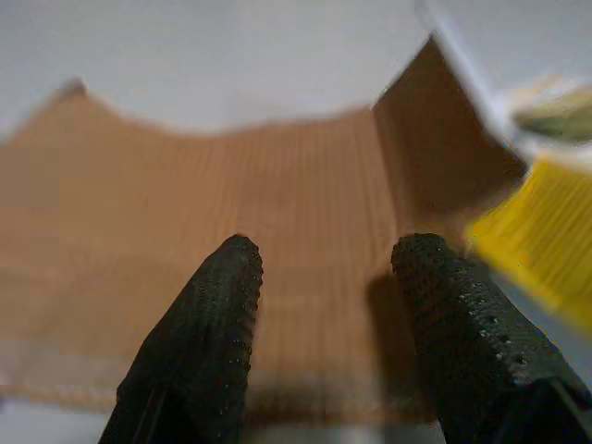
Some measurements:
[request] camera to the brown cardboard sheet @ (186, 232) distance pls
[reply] 13.3 centimeters
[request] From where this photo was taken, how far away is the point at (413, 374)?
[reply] 8.9 centimeters
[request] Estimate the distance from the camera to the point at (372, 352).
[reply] 9.3 centimeters
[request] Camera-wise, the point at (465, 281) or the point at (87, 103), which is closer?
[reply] the point at (465, 281)
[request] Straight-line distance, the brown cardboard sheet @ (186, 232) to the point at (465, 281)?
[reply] 9.6 centimeters
